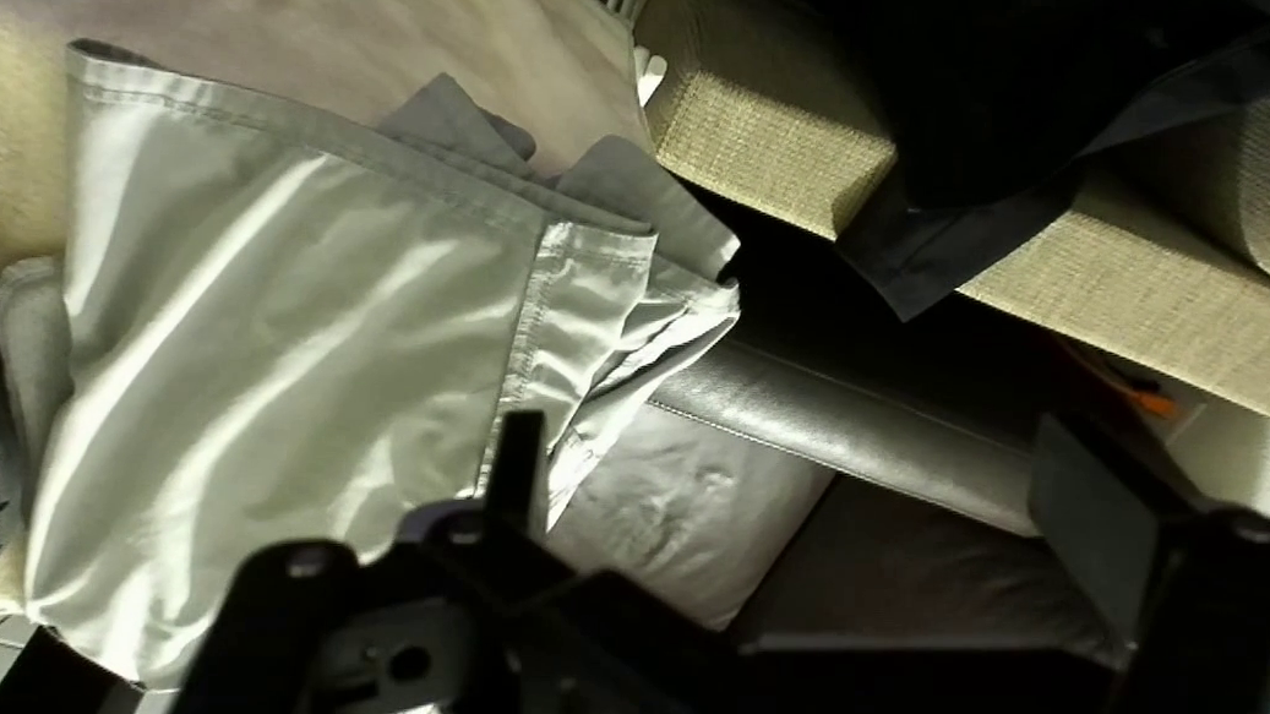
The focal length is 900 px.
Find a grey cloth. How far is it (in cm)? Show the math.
Location: (350, 289)
Edges: (68, 362), (634, 412)
Size in pixels = sqrt((634 - 68)^2 + (412 - 362)^2) = 568 px
True size: about 26.2 cm
Depth = focal length * true size / size in pixels = 900 * 26.2 / 568 = 41.5 cm
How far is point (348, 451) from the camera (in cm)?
43.2
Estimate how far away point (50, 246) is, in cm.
39.7
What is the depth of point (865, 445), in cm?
92.4
